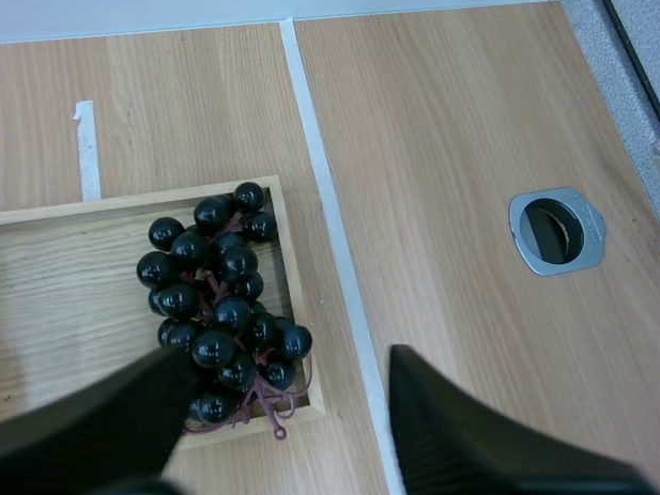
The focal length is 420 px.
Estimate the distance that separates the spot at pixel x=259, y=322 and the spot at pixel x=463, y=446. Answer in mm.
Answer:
181 mm.
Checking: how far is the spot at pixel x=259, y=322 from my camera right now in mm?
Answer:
236 mm.
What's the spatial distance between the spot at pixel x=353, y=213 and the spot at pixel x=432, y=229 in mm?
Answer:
61 mm.
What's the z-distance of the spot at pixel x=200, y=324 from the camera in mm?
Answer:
222 mm.
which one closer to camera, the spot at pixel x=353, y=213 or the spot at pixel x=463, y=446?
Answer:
The spot at pixel x=463, y=446.
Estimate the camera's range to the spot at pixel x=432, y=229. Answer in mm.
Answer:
312 mm.
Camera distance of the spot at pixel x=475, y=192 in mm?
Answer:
324 mm.
